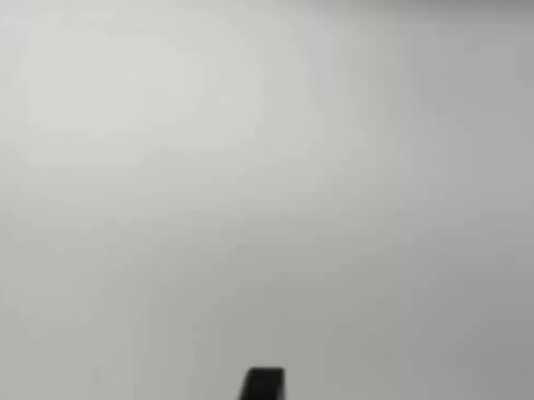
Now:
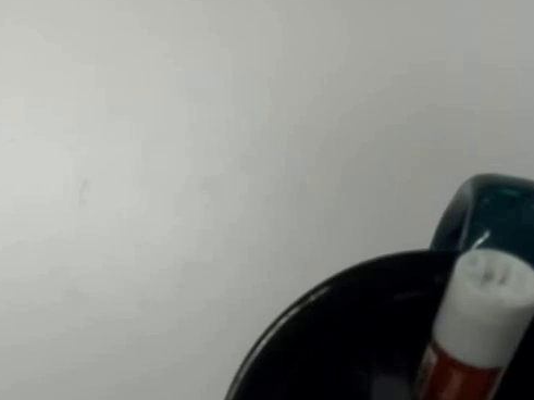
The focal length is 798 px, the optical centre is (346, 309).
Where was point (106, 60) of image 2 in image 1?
[111, 300]
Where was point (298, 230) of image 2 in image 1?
out of view
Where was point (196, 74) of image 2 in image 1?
[161, 311]
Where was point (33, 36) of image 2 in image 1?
[71, 282]
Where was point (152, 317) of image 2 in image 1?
out of view
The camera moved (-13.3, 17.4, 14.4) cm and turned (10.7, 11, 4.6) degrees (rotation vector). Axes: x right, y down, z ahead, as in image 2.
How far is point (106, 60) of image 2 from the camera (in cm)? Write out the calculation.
Match in image 1: (111, 300)
Lens distortion: small
Without the rotation = (111, 300) rotated by (-10.7, -11, -4.6) degrees = (-68, 484)
Shift in y = 484 − 60 = 424 px
Pixels from centre = 484 − 309 = 175 px
Depth = (focal length × move down − pixels from centre × move ahead) ÷ shift = (798 × 17.4 − 175 × 14.4) ÷ 424 = (13885.2 − 2520) ÷ 424 = 11365.2 ÷ 424 = 26.8 cm
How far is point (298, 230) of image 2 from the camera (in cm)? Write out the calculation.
Match in image 1: out of view, so can't triangulate
Depth by eye ≈ 26.4 cm
